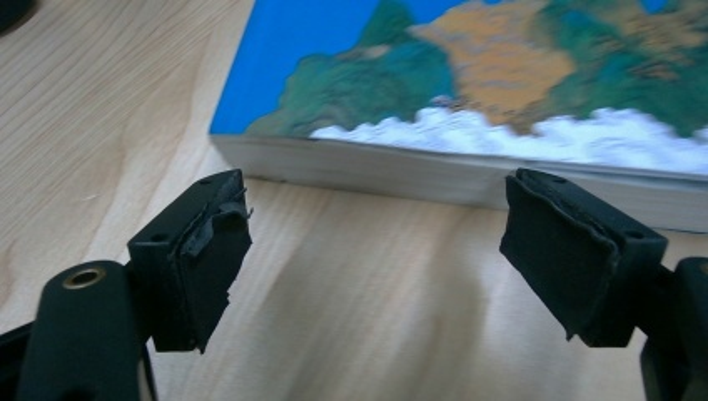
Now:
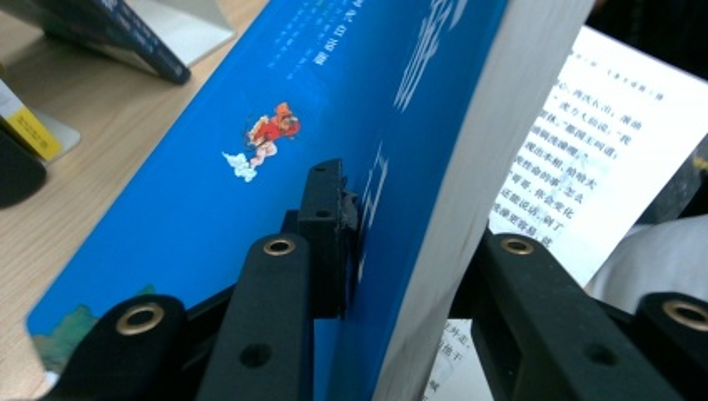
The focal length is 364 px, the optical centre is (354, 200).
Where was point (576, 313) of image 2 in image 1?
on the gripper
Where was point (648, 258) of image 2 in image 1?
out of view
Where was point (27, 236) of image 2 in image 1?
[24, 77]
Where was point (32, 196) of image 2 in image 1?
[25, 22]
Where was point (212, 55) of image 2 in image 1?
out of view
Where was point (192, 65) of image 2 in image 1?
out of view
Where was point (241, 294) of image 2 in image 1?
on the gripper
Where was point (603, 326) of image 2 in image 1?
on the gripper
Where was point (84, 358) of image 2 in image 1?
on the gripper
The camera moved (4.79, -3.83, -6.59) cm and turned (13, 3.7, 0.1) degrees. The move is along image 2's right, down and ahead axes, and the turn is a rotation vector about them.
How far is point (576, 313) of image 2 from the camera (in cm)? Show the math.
Same point in image 1: it moves with the camera, so can't triangulate
Estimated depth ≈ 5.7 cm
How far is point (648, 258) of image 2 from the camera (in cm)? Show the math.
Same point in image 1: out of view, so can't triangulate
Estimated depth ≈ 22.9 cm
